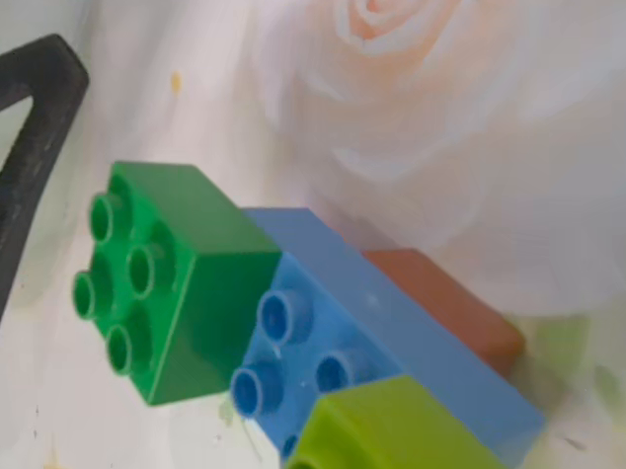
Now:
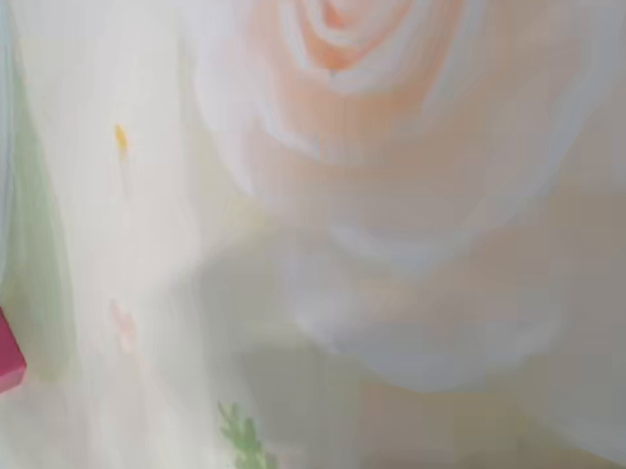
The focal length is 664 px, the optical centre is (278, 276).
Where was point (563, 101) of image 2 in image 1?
[504, 65]
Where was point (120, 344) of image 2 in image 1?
hidden
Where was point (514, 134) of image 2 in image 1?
[473, 85]
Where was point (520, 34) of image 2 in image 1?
[488, 24]
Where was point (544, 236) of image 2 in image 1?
[478, 151]
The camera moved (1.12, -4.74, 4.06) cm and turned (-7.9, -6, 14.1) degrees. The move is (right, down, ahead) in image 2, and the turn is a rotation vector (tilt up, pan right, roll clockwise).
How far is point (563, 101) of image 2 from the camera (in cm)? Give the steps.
Same point in image 1: (504, 65)
Lens distortion: small, but non-square pixels can throw off triangulation
Estimated depth: about 7.7 cm
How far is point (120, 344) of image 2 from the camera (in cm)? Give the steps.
Same point in image 1: hidden, so can't triangulate
Estimated depth: about 21.1 cm
